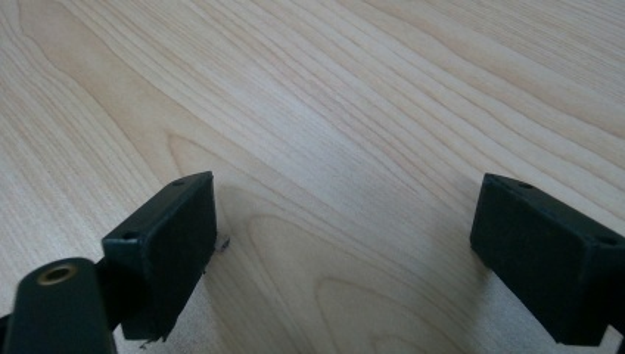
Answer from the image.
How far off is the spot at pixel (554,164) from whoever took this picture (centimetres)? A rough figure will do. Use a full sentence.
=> The camera's distance to the spot at pixel (554,164) comes out to 12cm.
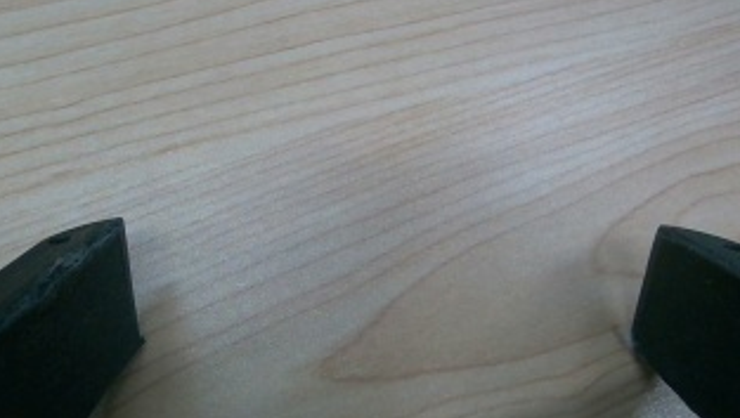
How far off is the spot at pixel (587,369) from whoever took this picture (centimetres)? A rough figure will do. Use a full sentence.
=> The camera's distance to the spot at pixel (587,369) comes out to 10cm.
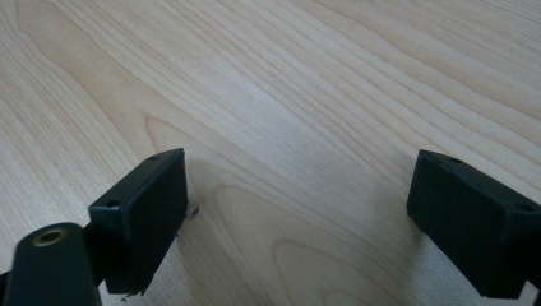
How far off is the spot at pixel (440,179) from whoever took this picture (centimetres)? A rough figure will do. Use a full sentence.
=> The camera's distance to the spot at pixel (440,179) comes out to 8cm.
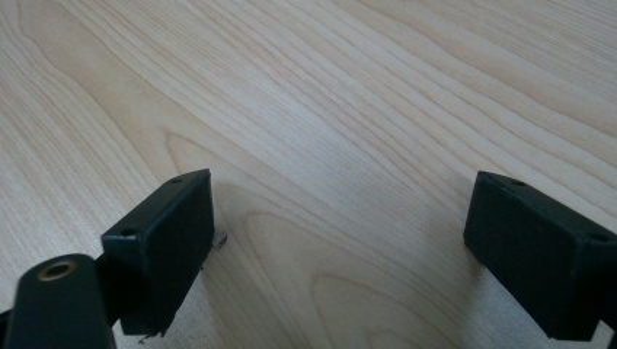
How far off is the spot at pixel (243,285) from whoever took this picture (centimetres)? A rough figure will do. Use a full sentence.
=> The camera's distance to the spot at pixel (243,285) comes out to 10cm.
